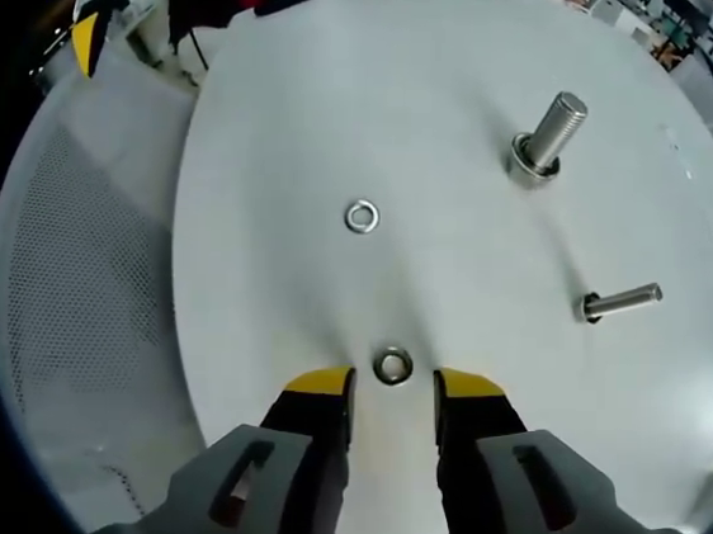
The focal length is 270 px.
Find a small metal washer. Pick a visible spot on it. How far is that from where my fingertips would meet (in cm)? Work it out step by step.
Where the fingertips would meet: pixel (390, 377), depth ≈ 12.5 cm
Small metal washer: pixel (363, 204), depth ≈ 14.5 cm
Ahead = object depth − fingertip depth = 14.5 − 12.5 = 2.0 cm
Right of the fingertips ≈ -1.4 cm
Down from the fingertips ≈ -8.9 cm
Total distance = √(ahead² + right² + down²) = √(2.0² + (-1.4)² + (-8.9)²) = 9.2 cm
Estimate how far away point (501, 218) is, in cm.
14.1
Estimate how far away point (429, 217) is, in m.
0.14
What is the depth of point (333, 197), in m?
0.15
